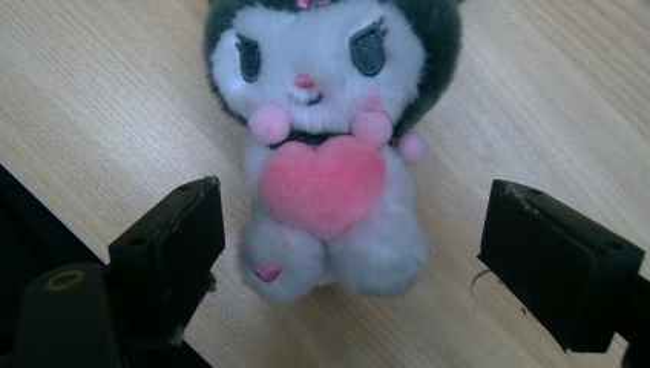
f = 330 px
The distance between the camera and the small plush doll at (330,144) comes out to 8.6cm.
Between point (617,164) and the small plush doll at (330,144), the distance is 12.5cm.
Relative to the camera, point (491,151) sits at a depth of 13.2cm.
From the lens, point (617,164) is about 13.3cm away.
From the lens, point (520,138) is about 13.2cm away.
Relative to the camera, point (465,82) sits at a depth of 13.1cm.
As far as I can tell, point (449,238) is 13.3cm from the camera.
Point (446,206) appears at a camera distance of 13.3cm.
